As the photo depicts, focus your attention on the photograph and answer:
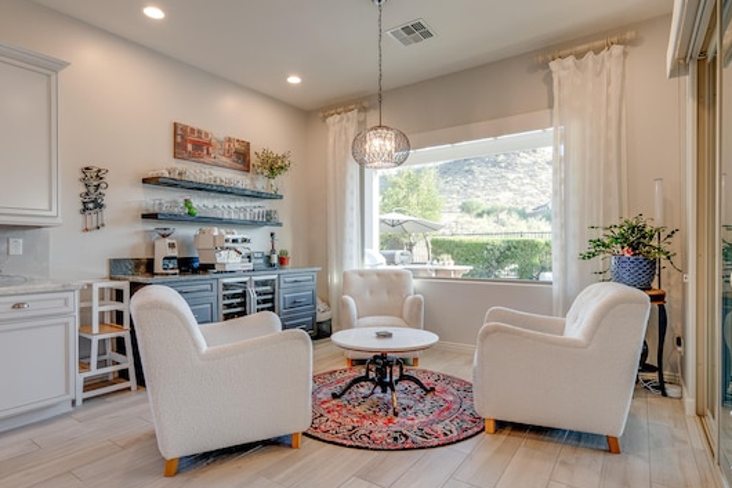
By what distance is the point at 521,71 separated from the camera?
4181 mm

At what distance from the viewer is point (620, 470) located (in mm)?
2069

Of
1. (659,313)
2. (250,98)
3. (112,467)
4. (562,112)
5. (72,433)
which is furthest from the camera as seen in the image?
(250,98)

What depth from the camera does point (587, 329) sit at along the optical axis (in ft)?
7.40

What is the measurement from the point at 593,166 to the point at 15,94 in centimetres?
450

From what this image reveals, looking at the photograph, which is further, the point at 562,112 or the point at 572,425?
the point at 562,112

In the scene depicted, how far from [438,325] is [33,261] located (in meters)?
3.81

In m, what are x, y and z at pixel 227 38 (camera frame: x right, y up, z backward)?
(-1.28, 1.89, -3.78)

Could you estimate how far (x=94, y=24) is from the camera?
350 cm

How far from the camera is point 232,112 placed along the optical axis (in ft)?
15.4

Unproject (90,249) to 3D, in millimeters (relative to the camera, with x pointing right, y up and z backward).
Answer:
(-2375, -50, -3443)

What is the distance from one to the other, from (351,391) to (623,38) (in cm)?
374

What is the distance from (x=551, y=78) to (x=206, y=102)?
11.6 ft

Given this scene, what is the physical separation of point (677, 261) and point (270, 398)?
3.42m

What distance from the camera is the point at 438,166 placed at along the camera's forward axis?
4956 mm

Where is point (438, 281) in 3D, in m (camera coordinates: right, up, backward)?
(0.81, -0.43, -4.63)

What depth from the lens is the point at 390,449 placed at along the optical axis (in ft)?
7.39

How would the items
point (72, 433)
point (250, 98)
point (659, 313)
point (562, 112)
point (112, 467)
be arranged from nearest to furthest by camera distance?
point (112, 467), point (72, 433), point (659, 313), point (562, 112), point (250, 98)

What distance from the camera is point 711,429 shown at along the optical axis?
236 centimetres

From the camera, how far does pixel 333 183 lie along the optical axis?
5.22 metres

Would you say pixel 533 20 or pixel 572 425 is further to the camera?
pixel 533 20

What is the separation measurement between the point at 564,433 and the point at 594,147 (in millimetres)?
2466
